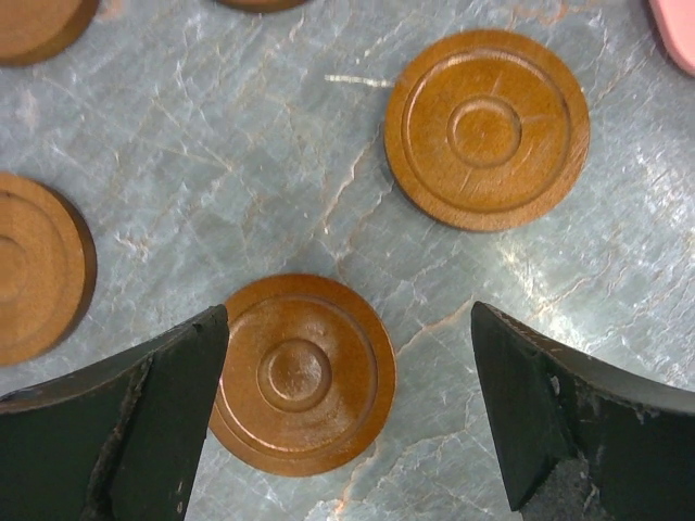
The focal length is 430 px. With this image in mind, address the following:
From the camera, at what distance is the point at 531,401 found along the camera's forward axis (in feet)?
0.325

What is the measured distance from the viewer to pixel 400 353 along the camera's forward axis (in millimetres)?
237

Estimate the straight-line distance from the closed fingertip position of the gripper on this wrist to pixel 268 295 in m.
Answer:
0.092

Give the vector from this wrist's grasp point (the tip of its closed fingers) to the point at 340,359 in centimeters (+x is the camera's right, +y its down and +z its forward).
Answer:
(-0.5, 3.3, 8.1)

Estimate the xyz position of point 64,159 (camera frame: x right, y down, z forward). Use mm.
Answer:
(-169, -60, 247)

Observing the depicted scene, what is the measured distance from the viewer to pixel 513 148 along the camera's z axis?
22.9cm

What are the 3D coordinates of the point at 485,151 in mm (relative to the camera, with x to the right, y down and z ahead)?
(71, -60, 230)

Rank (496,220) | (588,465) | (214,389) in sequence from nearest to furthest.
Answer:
(588,465) < (214,389) < (496,220)

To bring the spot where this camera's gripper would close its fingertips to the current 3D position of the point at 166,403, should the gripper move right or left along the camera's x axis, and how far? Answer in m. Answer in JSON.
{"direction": "left", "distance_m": 0.043}

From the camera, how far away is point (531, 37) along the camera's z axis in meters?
0.237

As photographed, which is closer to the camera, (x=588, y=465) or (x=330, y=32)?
(x=588, y=465)

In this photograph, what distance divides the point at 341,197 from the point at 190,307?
0.106 metres

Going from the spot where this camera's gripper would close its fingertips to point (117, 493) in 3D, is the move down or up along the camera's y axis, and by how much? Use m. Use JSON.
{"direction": "down", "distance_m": 0.025}

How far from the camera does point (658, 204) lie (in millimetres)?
233

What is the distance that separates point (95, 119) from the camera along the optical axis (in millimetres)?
246

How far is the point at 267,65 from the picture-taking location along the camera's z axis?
0.243 m

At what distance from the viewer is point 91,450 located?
73mm

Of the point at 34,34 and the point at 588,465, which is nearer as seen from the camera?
the point at 588,465

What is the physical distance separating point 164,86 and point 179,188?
6.1 centimetres

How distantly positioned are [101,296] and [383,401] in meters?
0.172

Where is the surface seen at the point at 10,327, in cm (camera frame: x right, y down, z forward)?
(-19.4, 3.7, 23.7)

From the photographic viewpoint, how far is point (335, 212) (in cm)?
24.0

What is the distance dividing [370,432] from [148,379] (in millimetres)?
161

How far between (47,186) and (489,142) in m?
0.252

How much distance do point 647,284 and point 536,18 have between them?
0.161 metres

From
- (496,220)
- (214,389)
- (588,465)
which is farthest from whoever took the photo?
(496,220)
